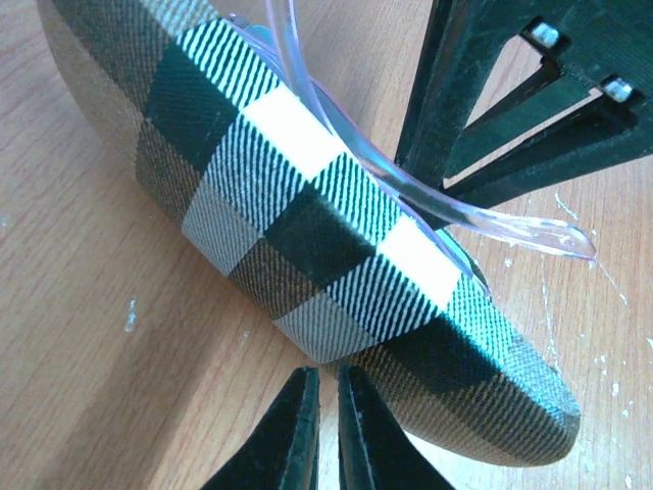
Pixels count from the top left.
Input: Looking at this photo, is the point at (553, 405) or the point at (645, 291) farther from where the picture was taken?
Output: The point at (645, 291).
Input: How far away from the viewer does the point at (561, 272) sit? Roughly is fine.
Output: 21 cm.
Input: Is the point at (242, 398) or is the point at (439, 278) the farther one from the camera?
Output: The point at (242, 398).
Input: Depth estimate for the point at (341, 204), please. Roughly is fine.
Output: 7 cm.
